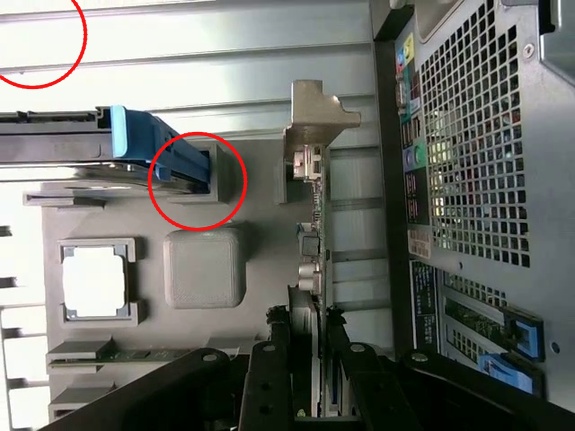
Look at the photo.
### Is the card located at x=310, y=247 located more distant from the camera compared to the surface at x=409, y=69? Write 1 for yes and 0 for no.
0

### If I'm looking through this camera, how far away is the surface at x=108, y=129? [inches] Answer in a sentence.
Its depth is about 4.5 inches.

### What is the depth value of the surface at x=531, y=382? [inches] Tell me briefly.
Roughly 5.2 inches.

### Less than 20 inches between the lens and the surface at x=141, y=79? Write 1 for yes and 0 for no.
1

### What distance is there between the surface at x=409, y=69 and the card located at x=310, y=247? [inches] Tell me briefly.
roughly 5.9 inches

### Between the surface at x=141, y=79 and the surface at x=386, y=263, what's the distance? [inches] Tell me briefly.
Around 9.2 inches, point to point.

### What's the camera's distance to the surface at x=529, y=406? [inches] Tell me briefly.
Depth: 3.0 inches.

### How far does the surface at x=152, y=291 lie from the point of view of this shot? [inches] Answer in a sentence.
That's 10.4 inches.

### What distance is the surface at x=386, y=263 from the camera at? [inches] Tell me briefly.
10.7 inches.

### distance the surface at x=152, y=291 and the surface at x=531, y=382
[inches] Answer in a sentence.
That's roughly 9.3 inches.

